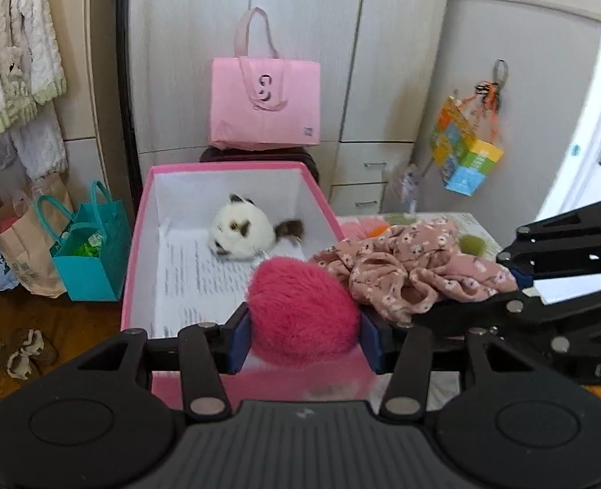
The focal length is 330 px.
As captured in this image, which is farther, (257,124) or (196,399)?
(257,124)

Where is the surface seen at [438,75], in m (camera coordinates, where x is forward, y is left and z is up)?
(1.070, -0.526, 0.636)

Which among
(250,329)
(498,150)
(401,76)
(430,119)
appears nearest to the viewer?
(250,329)

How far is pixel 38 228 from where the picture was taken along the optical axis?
2.564 feet

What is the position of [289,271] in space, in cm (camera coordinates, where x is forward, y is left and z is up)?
(15.2, 0.5, -1.2)

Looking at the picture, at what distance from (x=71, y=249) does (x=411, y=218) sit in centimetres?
94.7

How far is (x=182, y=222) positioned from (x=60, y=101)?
2.881 feet

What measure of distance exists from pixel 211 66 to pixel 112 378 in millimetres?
995

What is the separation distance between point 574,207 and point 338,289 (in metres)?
0.967

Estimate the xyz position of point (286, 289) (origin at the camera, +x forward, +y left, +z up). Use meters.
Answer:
(0.144, 0.006, -0.020)

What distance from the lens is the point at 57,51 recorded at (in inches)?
25.86

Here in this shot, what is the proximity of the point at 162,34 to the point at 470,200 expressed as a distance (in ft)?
3.557

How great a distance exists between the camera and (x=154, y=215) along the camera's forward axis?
406 millimetres

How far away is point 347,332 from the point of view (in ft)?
0.454

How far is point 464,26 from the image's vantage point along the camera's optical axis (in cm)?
88.3

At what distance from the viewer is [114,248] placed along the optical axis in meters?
0.908

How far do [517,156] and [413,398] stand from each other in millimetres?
961

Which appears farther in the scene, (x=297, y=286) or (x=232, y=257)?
(x=232, y=257)

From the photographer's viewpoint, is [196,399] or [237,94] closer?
[196,399]

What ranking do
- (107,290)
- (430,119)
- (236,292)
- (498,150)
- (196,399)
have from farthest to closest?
1. (430,119)
2. (107,290)
3. (498,150)
4. (236,292)
5. (196,399)

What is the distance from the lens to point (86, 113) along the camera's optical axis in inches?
35.71

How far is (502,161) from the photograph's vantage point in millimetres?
834

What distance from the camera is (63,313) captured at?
103.8cm
